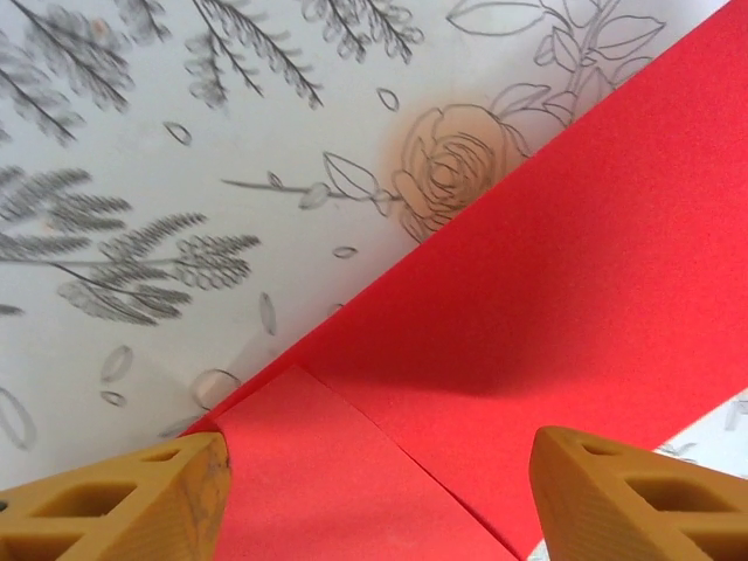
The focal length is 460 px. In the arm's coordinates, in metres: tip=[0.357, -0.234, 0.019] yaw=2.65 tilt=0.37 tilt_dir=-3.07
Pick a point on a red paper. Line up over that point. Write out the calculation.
Red paper: at (325, 490)
Spot straight below the gripper: (366, 430)
Offset right in the picture ~ -0.010 m
Offset up in the picture ~ -0.013 m
Picture right, in the arm's axes = (cos(yaw), sin(yaw)) = (cos(2.65), sin(2.65)) = (-0.882, 0.472)
Picture up, in the arm's axes = (-sin(yaw), cos(yaw)) = (-0.472, -0.882)
Move = offset right * picture right + offset up * picture up = -0.010 * (-0.882, 0.472) + (-0.013) * (-0.472, -0.882) = (0.015, 0.007) m
Target = tip + move = (0.357, -0.234) + (0.015, 0.007) = (0.372, -0.227) m
Distance to move = sqrt(0.015**2 + 0.007**2) = 0.017 m
Lined up before the move (within 0.02 m)? 0.017 < 0.02, so yes
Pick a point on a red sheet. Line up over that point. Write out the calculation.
Red sheet: at (580, 300)
Spot straight below the gripper: (366, 430)
Offset right in the picture ~ 0.050 m
Offset up in the picture ~ 0.026 m
Picture right, in the arm's axes = (cos(yaw), sin(yaw)) = (cos(2.65), sin(2.65)) = (-0.882, 0.472)
Picture up, in the arm's axes = (-sin(yaw), cos(yaw)) = (-0.472, -0.882)
Move = offset right * picture right + offset up * picture up = 0.050 * (-0.882, 0.472) + 0.026 * (-0.472, -0.882) = (-0.056, 0.001) m
Target = tip + move = (0.357, -0.234) + (-0.056, 0.001) = (0.301, -0.233) m
Distance to move = sqrt((-0.056)**2 + 0.001**2) = 0.056 m
Lined up before the move (within 0.02 m)? 0.056 >= 0.02, so no
